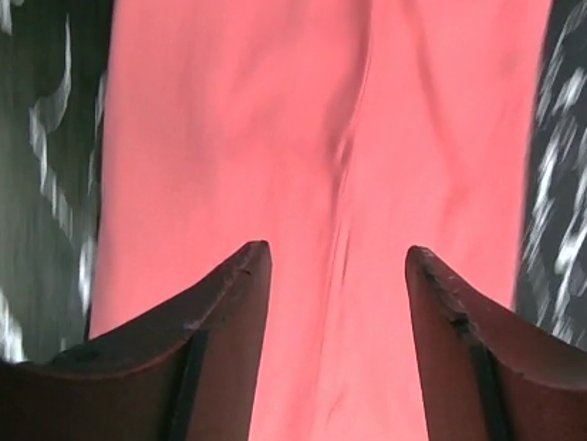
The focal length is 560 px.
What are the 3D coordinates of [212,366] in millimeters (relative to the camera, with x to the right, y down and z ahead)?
(-13, 24, 94)

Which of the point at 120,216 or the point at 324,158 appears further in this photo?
the point at 324,158

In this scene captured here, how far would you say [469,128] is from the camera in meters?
0.304

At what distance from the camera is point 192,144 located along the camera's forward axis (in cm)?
25.3

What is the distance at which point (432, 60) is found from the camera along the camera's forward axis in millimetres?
284

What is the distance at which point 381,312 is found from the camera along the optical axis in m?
0.313

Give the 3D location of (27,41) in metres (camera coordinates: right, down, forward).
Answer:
(-0.106, -0.072, 0.227)

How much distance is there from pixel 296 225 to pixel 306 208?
10 mm

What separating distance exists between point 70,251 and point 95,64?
8.1 cm

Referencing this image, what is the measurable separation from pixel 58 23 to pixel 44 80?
2.4 centimetres

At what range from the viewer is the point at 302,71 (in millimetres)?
259

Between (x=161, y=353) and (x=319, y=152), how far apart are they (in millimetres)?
205

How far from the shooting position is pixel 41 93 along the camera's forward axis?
0.763ft

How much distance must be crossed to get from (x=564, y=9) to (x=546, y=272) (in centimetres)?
17.1

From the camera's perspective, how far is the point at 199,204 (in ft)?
0.868

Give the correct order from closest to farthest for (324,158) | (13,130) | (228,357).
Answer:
(228,357), (13,130), (324,158)

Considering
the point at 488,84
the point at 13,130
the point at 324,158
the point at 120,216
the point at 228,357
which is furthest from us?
the point at 488,84

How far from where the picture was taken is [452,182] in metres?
0.309

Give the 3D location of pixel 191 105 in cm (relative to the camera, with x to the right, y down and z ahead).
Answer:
(-4.5, -5.1, 24.8)

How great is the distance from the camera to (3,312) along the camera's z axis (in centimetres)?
24.7

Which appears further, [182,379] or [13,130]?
[13,130]

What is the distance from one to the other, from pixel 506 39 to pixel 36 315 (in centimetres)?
27.7

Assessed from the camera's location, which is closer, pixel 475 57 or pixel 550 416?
pixel 550 416
